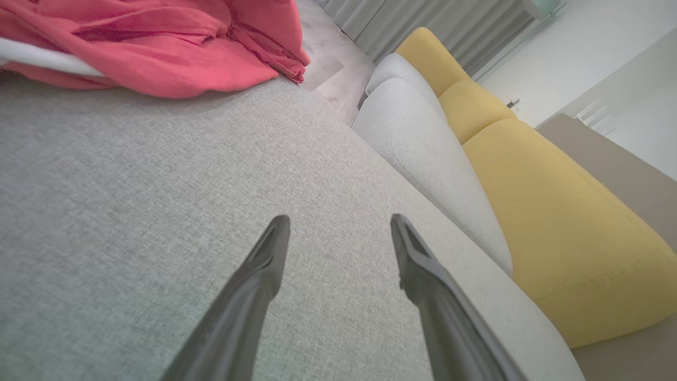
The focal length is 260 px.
Input: How far back from the lens is the spot at pixel column 615, row 139? Use a full sentence.
Output: Judging by eye, the spot at pixel column 615, row 139 is 1.42 meters from the camera.
Input: What depth would a depth sensor at the camera report for the spot at pixel column 244, row 295? Use a full sentence.
Output: The estimated depth of the spot at pixel column 244, row 295 from the camera is 0.07 meters.
Input: Looking at this photo, what's the depth of the spot at pixel column 471, row 328? Use a full sentence.
Output: The camera sees the spot at pixel column 471, row 328 at a depth of 0.06 meters.
Input: How far is the spot at pixel column 244, row 295 away from the spot at pixel column 103, row 286? Use a full sentence.
Output: As the crow flies, the spot at pixel column 244, row 295 to the spot at pixel column 103, row 286 is 0.08 meters.
